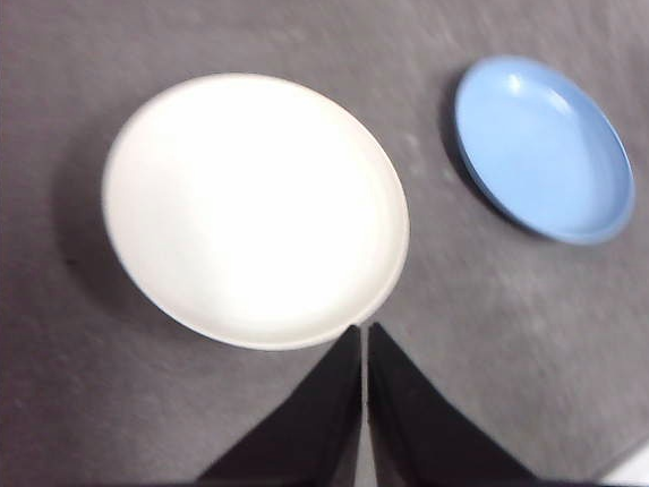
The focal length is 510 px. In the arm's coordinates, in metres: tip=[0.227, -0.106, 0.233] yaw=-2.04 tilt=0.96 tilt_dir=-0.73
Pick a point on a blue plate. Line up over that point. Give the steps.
Blue plate: pixel (544, 148)
Going straight down, the gripper lands at: (237, 455)
Offset right in the picture: about 0.264 m
Offset up in the picture: about 0.287 m
Picture right, in the arm's axes = (cos(yaw), sin(yaw)) = (cos(-2.04), sin(-2.04)) = (-0.452, -0.892)
Picture up, in the arm's axes = (-sin(yaw), cos(yaw)) = (0.892, -0.452)
Move = offset right * picture right + offset up * picture up = 0.264 * (-0.452, -0.892) + 0.287 * (0.892, -0.452) = (0.137, -0.365) m
Goal = tip + move = (0.227, -0.106) + (0.137, -0.365) = (0.364, -0.471) m
Distance to move = sqrt(0.137^2 + (-0.365)^2) = 0.390 m
Already lined up (within 0.02 m)? 0.390 >= 0.02, so no
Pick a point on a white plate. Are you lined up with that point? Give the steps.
White plate: pixel (254, 210)
Going straight down, the gripper lands at: (237, 455)
Offset right in the picture: about -0.010 m, ignoring height (the point only appears right of the landing spot because of the viewpoint)
Offset up in the picture: about 0.155 m
Picture right, in the arm's axes = (cos(yaw), sin(yaw)) = (cos(-2.04), sin(-2.04)) = (-0.452, -0.892)
Picture up, in the arm's axes = (-sin(yaw), cos(yaw)) = (0.892, -0.452)
Move = offset right * picture right + offset up * picture up = -0.010 * (-0.452, -0.892) + 0.155 * (0.892, -0.452) = (0.143, -0.061) m
Goal = tip + move = (0.227, -0.106) + (0.143, -0.061) = (0.370, -0.167) m
Distance to move = sqrt(0.143^2 + (-0.061)^2) = 0.155 m
Lined up (within 0.02 m)? 0.155 >= 0.02, so no
